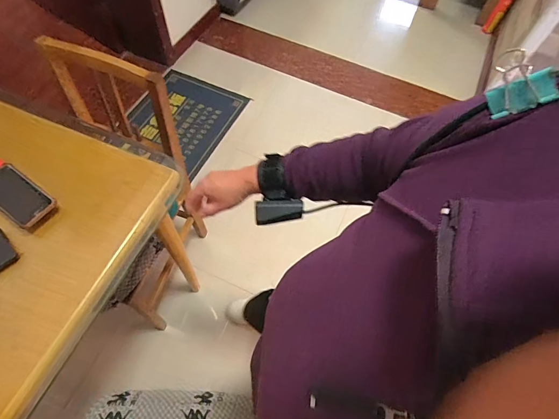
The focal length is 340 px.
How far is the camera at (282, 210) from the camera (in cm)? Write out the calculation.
Edge pixels: (255, 213), (303, 208)
Real size ≈ 7.0 cm
Apparent size = √((303 - 255)² + (213 - 208)²) = 48 px
Depth = focal length · real size / apparent size = 340 · 7.0 / 48 = 49.6 cm
